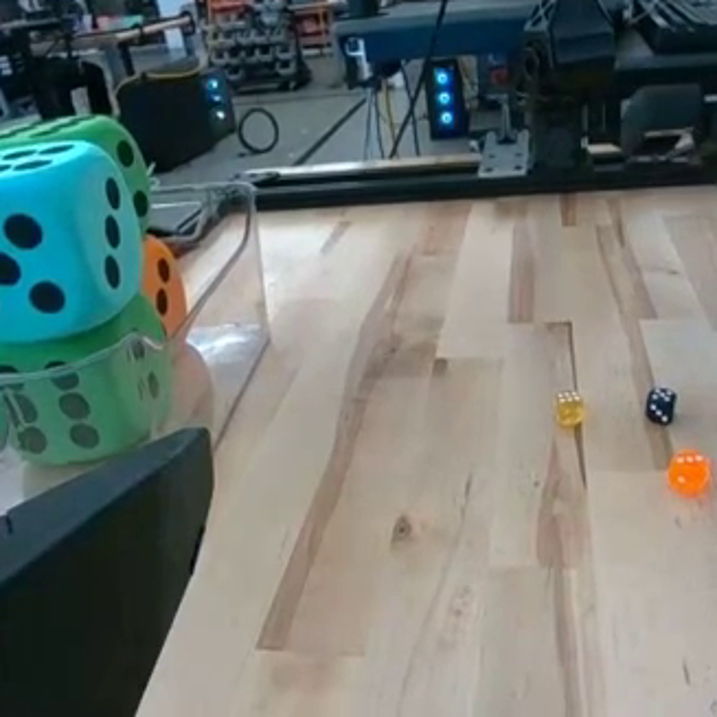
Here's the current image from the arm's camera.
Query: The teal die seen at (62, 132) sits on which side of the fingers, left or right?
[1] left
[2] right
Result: 1
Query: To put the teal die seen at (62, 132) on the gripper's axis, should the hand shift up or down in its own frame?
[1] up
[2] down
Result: 1
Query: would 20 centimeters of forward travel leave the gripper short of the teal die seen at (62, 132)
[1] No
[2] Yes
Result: 2
